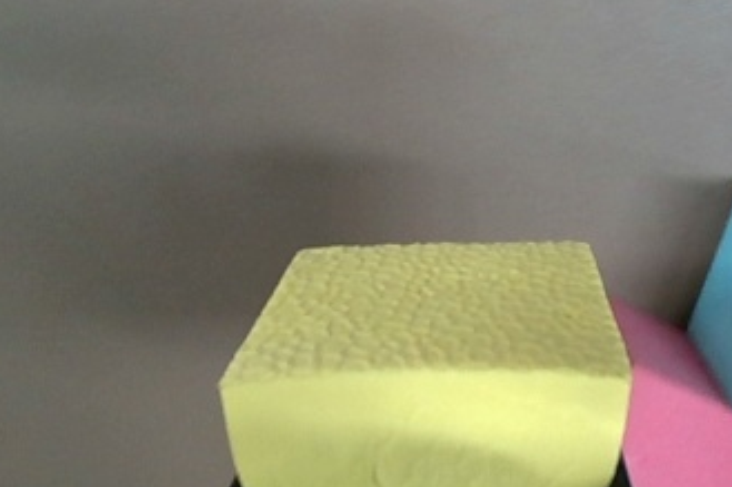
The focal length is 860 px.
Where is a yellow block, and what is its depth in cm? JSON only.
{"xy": [426, 399], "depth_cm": 12.0}
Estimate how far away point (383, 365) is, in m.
0.121
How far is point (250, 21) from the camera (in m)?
0.278
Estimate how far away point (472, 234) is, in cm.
29.3
